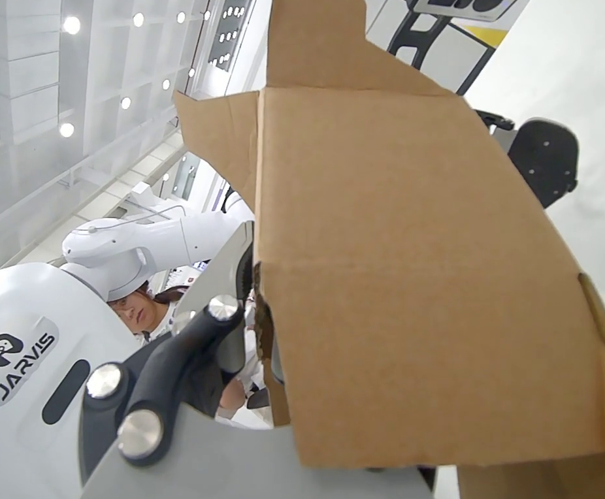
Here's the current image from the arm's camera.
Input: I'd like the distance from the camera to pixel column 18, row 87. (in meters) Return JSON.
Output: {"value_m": 3.385}
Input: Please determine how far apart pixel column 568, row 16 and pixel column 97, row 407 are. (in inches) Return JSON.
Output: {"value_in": 22.5}
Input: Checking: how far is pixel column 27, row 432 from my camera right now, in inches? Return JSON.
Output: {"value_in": 10.7}
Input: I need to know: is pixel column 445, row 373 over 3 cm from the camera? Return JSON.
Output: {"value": true}
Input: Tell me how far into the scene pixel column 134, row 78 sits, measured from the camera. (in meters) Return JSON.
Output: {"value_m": 5.018}
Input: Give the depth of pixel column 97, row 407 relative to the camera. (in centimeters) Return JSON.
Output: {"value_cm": 6.5}
